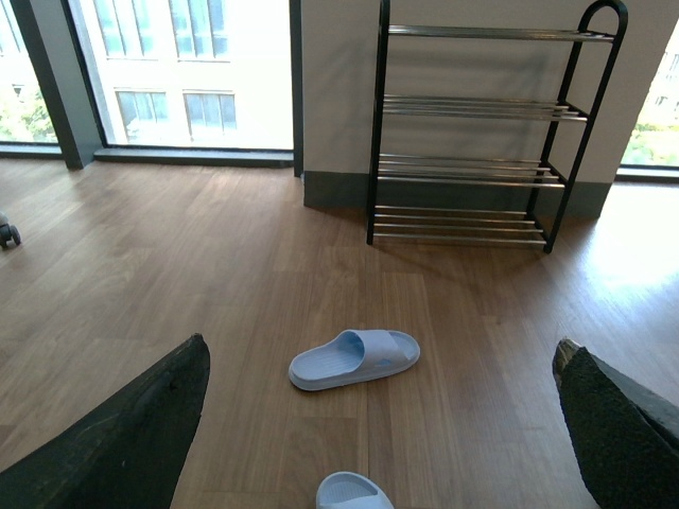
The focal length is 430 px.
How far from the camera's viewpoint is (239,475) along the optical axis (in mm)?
595

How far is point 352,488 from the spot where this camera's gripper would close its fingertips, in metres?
0.554

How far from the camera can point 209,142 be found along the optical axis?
6.048ft

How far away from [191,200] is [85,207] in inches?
12.99

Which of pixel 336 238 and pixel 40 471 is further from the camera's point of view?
pixel 336 238

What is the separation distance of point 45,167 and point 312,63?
124.6cm

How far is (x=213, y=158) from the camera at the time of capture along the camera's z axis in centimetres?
166.7

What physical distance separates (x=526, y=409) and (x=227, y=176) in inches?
49.50

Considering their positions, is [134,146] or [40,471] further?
[134,146]

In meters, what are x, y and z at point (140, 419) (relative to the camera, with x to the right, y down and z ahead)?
(-0.034, 0.027, 0.072)

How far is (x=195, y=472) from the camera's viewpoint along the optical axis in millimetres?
601

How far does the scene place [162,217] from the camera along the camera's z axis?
126.9cm

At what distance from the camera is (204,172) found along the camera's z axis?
1.605 meters

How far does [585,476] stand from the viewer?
8.8 centimetres

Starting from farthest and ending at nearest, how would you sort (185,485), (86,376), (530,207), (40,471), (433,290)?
(530,207), (433,290), (86,376), (185,485), (40,471)

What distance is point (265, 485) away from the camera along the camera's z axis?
0.583 meters

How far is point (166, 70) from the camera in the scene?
5.594ft

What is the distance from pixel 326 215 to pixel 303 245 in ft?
0.613

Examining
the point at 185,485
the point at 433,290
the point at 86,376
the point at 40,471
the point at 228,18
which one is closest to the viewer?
the point at 40,471

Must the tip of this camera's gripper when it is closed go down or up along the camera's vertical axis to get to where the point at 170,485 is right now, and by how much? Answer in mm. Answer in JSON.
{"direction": "down", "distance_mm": 23}

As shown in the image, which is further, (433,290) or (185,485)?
(433,290)

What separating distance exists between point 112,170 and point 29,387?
3.732 feet

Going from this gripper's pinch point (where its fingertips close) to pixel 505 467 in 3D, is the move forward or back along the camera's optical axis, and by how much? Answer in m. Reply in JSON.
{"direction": "forward", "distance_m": 0.508}

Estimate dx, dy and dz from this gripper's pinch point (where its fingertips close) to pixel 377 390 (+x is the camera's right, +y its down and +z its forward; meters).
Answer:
(0.056, 0.201, 0.621)

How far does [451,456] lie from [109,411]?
0.644m

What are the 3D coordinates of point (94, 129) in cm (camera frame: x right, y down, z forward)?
(-99.9, -53.5, 171.7)

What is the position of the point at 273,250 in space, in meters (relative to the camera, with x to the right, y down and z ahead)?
(-0.171, -0.025, 1.101)
